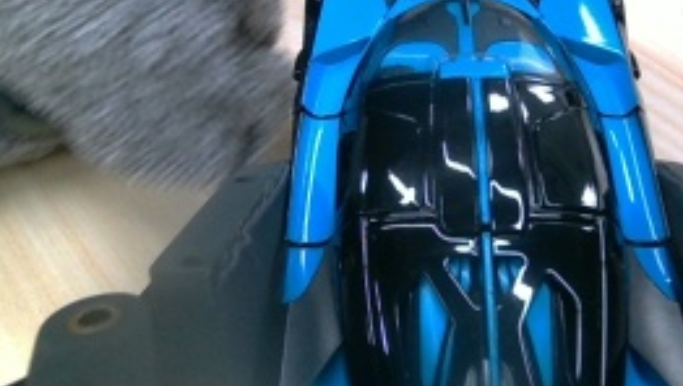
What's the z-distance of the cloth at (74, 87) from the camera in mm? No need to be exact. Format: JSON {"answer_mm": 135}
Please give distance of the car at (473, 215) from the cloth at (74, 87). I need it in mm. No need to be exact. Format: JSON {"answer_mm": 102}
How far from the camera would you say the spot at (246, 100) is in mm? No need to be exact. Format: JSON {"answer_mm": 142}
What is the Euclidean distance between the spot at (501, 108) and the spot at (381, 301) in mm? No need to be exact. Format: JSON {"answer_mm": 31}
